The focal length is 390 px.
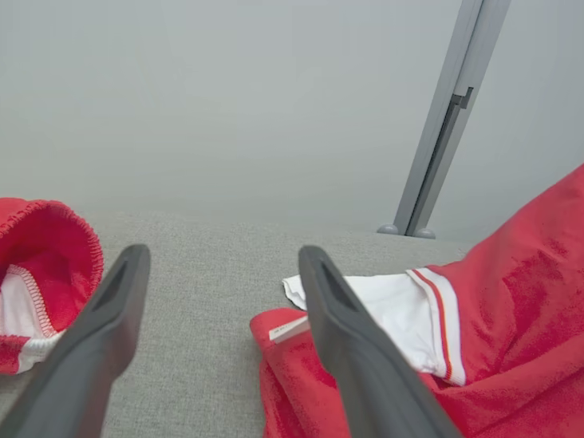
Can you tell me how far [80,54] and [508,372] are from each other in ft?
2.385

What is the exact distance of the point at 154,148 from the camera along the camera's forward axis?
71.7 centimetres

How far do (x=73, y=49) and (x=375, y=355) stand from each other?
2.452 feet

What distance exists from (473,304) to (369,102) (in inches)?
19.07

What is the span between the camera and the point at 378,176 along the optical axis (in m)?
0.763

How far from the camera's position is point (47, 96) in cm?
66.2

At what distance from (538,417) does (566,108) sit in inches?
25.38

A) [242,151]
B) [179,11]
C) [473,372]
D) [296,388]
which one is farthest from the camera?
[242,151]

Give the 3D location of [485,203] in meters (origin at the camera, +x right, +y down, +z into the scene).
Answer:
(0.358, -0.027, 0.796)

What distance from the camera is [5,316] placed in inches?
8.10

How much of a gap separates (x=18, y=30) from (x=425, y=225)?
32.05 inches

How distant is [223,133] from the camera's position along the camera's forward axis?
71.1cm

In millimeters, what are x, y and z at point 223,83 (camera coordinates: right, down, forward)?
(-118, -231, 672)

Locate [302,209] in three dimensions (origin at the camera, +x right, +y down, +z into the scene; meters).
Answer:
(0.018, -0.017, 0.785)

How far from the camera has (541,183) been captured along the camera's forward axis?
2.547ft

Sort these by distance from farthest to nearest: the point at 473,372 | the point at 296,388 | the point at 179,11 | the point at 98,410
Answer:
the point at 179,11 → the point at 473,372 → the point at 296,388 → the point at 98,410

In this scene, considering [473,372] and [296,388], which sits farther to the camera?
[473,372]

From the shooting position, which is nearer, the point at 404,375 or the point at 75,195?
the point at 404,375

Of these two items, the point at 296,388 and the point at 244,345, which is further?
the point at 244,345

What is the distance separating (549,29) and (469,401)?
652 mm

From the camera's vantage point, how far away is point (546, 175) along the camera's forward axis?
30.30 inches

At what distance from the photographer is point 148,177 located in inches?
29.18

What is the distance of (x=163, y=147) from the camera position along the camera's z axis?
71.6 cm
